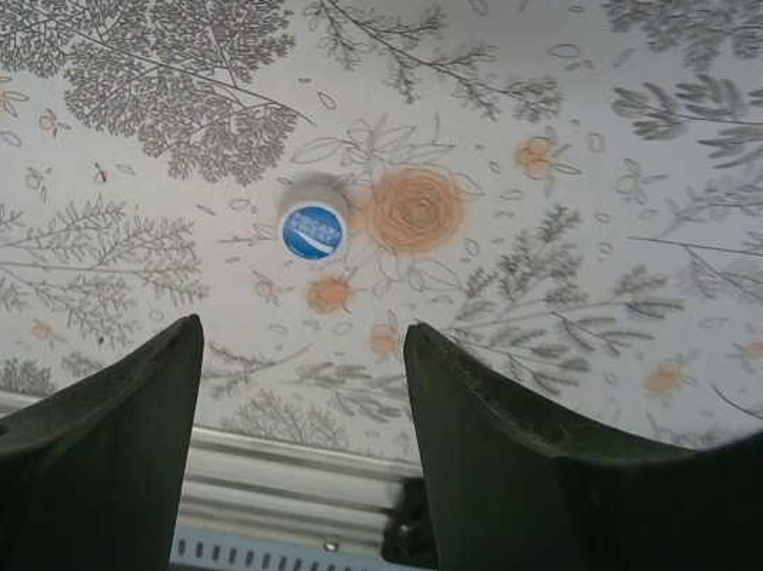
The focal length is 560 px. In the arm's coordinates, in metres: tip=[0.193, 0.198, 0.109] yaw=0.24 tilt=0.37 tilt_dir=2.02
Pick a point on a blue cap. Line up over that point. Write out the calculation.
Blue cap: pixel (313, 231)
Where the gripper would land: (322, 204)
Gap right in the picture ≈ -0.003 m
Gap up in the picture ≈ -0.013 m
Picture right, in the arm's axes = (cos(yaw), sin(yaw)) = (cos(0.24), sin(0.24)) = (0.971, 0.238)
Picture up, in the arm's axes = (-sin(yaw), cos(yaw)) = (-0.238, 0.971)
Move = gap right × picture right + gap up × picture up = -0.003 × (0.971, 0.238) + (-0.013) × (-0.238, 0.971) = (0.000, -0.013) m
New position = tip + move = (0.193, 0.198) + (0.000, -0.013) = (0.193, 0.185) m
Length of the move = √(0.000² + (-0.013)²) = 0.013 m
Already lined up (within 0.02 m)? 0.013 < 0.02, so yes
